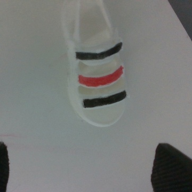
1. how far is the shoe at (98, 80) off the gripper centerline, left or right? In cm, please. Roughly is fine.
About 2 cm to the right.
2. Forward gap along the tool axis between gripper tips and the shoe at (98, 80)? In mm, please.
That'd be 120 mm.
